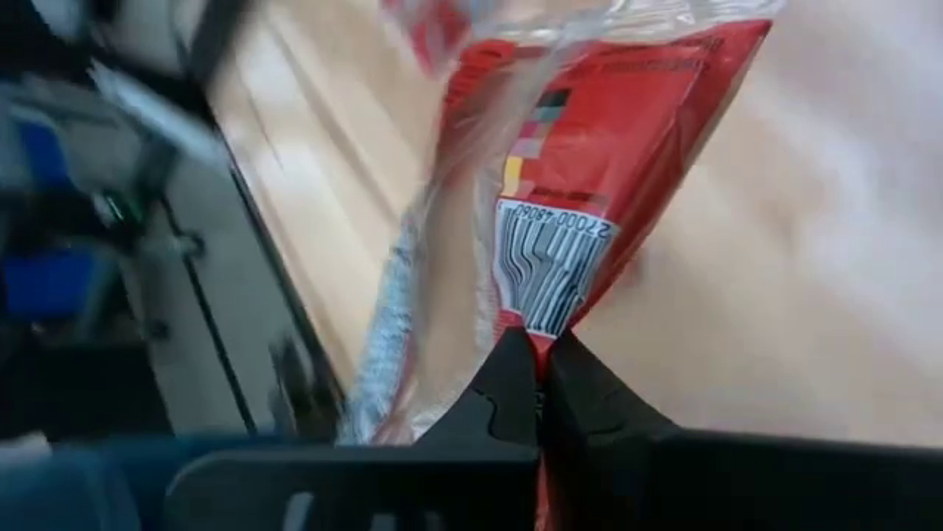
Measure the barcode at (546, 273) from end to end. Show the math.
True size ~ 2.8 cm
Edge pixels: (536, 332), (558, 210)
Size in pixels = sqrt((558 - 536)**2 + (332 - 210)**2) = 124 px
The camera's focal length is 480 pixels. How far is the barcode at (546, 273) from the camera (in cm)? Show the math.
Depth = focal length * true size / size in pixels = 480 * 2.8 / 124 = 10.8 cm
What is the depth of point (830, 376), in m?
0.219
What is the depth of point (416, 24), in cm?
38.9
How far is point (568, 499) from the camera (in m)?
0.070
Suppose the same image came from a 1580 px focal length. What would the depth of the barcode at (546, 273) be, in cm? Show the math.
Depth = focal length * true size / size in pixels = 1580 * 2.8 / 124 = 35.7 cm
